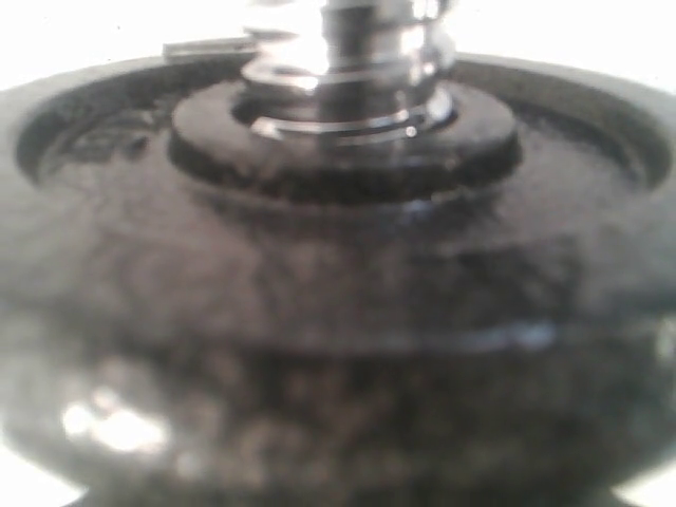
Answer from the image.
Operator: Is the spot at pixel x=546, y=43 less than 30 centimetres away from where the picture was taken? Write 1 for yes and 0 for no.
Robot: 1
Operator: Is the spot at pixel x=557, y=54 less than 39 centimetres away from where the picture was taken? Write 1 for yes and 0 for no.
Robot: 1
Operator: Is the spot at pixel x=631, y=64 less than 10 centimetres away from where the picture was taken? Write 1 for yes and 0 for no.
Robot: 0
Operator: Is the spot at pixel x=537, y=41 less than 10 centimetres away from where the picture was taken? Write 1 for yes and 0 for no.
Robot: 0
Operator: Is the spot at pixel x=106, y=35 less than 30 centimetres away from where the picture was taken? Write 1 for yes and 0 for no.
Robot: 1
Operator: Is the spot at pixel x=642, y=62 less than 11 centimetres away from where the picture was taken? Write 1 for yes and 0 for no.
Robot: 0
